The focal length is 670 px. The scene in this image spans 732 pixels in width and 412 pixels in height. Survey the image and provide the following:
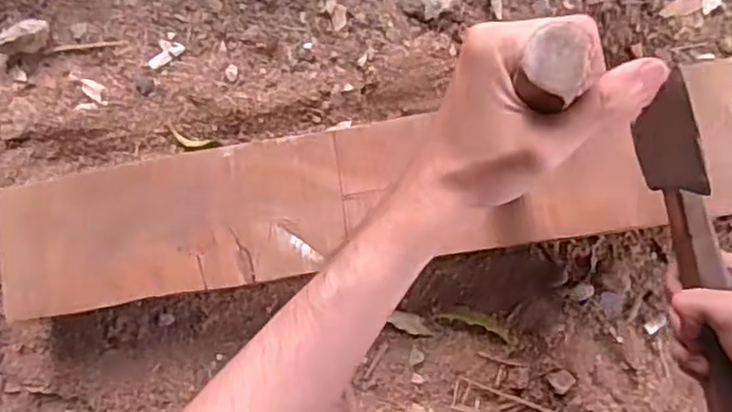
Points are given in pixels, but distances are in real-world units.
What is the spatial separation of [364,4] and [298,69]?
85 millimetres

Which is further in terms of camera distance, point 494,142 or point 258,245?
point 258,245

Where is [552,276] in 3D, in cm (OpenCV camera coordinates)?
(15.7, 5.9, 56.3)

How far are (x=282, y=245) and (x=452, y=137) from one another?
0.241m

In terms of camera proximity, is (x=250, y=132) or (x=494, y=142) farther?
(x=250, y=132)

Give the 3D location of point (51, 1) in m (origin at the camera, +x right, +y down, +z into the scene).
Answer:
(-0.305, -0.198, 0.656)

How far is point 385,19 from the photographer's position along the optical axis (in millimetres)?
606

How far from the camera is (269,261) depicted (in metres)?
0.539

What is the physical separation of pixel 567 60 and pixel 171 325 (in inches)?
17.30

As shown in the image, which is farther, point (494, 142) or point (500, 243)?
point (500, 243)

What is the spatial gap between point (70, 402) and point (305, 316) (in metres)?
0.368

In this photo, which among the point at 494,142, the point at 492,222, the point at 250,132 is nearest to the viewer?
the point at 494,142

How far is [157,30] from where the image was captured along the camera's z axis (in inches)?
25.34

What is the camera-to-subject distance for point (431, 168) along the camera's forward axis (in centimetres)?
33.8

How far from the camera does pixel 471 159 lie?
1.065ft

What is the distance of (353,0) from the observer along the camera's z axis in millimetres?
617

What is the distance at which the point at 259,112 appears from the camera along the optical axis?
60.9 centimetres

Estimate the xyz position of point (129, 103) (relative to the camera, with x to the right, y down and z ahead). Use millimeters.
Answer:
(-220, -96, 628)

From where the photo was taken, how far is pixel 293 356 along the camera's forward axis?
32.3cm

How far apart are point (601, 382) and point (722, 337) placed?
15.3 centimetres

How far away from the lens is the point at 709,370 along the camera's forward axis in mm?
443

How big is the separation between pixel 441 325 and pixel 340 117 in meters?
0.204

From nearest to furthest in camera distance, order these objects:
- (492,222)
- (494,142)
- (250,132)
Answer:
1. (494,142)
2. (492,222)
3. (250,132)
